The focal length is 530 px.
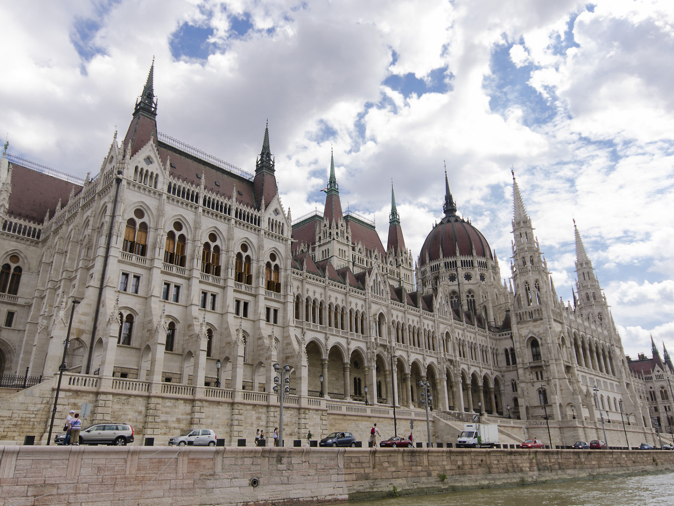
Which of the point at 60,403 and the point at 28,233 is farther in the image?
the point at 28,233

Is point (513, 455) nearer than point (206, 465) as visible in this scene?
No

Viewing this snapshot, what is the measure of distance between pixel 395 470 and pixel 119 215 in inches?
984

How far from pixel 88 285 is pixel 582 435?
57.5 meters

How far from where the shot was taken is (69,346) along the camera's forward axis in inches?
1360

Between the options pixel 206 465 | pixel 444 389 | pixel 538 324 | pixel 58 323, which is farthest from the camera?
pixel 538 324

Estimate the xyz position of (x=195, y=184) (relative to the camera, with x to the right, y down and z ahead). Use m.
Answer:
(-11.74, -5.66, 43.94)

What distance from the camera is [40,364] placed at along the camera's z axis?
34635mm

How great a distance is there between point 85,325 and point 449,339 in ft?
145

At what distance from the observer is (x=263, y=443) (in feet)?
99.1

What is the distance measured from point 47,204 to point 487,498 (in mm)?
44955

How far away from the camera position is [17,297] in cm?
4316

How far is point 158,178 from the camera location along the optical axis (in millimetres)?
40979

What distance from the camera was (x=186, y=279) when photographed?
39.9 metres

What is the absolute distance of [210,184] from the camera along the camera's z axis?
156ft

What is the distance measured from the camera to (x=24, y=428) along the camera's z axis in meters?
26.1

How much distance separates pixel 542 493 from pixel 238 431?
18.8m

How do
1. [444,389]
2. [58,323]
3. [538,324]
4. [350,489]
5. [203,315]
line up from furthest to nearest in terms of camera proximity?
[538,324]
[444,389]
[203,315]
[58,323]
[350,489]

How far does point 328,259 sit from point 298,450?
33394 mm

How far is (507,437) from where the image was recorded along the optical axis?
51868 millimetres

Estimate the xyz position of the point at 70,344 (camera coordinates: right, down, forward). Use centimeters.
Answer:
(-1730, 592, 3428)

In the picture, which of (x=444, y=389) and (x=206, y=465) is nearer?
(x=206, y=465)

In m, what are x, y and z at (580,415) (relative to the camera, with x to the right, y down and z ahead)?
(29.86, 19.89, 65.32)
